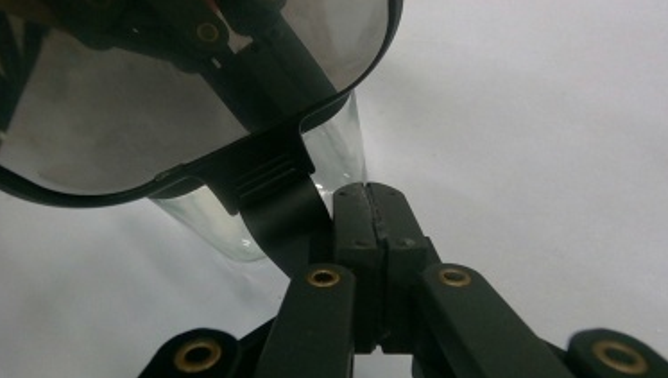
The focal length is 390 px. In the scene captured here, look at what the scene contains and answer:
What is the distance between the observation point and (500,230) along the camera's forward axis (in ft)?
0.496

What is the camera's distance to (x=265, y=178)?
0.086 metres

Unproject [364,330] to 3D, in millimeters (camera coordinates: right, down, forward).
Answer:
(6, 28, 77)

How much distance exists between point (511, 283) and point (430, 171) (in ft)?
0.185

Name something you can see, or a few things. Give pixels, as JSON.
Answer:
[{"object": "glass jar", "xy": [335, 147]}, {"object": "lid", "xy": [135, 97]}]

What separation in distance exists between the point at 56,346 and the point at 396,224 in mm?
169

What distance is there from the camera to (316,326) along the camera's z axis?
0.188ft

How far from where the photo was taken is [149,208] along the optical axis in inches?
7.55

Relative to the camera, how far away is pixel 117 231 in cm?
18.9

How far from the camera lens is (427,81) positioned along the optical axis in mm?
194

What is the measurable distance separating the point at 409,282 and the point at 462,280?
0.035 feet

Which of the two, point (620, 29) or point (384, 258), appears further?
point (620, 29)

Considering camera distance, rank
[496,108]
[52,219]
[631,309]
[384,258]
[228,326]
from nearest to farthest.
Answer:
1. [384,258]
2. [631,309]
3. [228,326]
4. [496,108]
5. [52,219]

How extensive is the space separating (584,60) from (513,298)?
4.70 inches

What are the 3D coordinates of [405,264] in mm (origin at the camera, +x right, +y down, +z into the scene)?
(14, 15, 76)

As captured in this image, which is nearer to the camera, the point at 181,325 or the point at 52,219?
the point at 181,325

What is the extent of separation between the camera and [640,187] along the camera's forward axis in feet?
0.484

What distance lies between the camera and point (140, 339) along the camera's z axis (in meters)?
0.161
